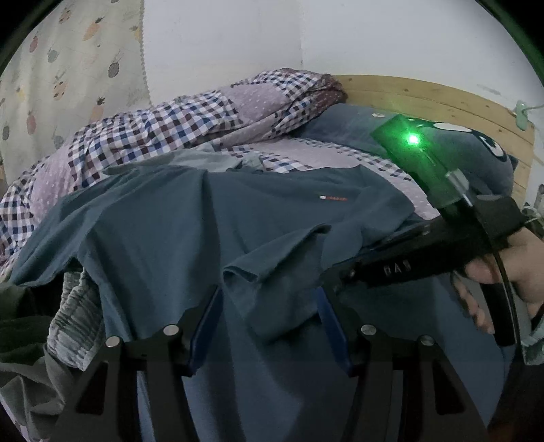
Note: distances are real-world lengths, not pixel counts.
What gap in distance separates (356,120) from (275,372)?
95.6cm

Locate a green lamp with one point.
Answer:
[413,138]

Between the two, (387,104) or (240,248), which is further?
(387,104)

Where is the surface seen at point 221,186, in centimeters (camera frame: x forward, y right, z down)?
(25.0, -5.8, -5.9)

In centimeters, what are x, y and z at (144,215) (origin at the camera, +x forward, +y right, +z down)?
(20.2, -13.6, -2.1)

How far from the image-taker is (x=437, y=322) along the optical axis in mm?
159

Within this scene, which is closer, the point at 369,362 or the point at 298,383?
the point at 369,362

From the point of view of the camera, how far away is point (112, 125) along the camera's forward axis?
53.6cm

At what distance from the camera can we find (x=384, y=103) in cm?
82.2

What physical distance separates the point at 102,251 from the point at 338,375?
237 mm

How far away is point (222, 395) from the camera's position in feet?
0.379

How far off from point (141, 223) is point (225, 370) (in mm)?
165

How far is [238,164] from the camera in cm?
47.4

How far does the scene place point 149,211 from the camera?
0.207m

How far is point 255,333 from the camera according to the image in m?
0.155

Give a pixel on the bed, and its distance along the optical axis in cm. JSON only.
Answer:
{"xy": [306, 158], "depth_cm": 60.6}

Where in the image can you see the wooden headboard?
(442,102)

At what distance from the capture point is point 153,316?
0.140 metres

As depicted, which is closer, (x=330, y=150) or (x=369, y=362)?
(x=369, y=362)

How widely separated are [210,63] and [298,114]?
2.127 ft
